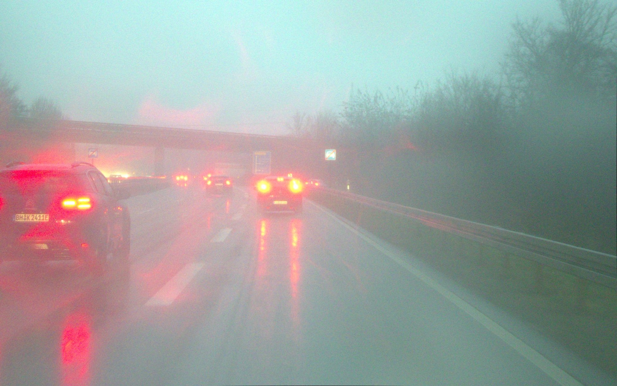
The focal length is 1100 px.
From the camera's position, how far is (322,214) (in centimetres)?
6387

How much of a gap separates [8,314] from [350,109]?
164ft

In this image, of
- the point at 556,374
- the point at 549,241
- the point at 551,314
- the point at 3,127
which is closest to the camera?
the point at 556,374

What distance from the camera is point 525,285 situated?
47.0 ft

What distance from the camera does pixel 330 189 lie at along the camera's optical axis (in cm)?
6381

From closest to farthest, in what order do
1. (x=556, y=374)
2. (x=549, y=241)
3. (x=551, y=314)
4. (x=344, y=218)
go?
1. (x=556, y=374)
2. (x=551, y=314)
3. (x=549, y=241)
4. (x=344, y=218)

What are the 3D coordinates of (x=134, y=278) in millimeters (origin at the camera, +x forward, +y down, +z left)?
(14680, 1185, 2291)

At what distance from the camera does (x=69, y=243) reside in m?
14.6

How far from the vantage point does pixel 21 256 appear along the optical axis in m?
14.4

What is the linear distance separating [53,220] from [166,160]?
4997 cm

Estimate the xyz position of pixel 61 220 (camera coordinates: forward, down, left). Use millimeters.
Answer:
(14529, 411, 3228)

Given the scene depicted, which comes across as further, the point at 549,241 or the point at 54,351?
the point at 549,241

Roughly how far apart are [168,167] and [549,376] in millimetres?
56943

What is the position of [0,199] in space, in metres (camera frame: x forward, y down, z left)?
(14.40, 0.13, 4.01)

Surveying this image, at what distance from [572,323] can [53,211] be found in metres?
7.07

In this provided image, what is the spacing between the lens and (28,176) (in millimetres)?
14469

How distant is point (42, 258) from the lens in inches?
568

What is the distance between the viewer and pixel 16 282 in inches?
568

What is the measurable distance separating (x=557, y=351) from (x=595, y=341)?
542 millimetres

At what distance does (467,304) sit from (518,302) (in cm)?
75

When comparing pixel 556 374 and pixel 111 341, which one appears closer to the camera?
pixel 556 374

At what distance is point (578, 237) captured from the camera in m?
37.9
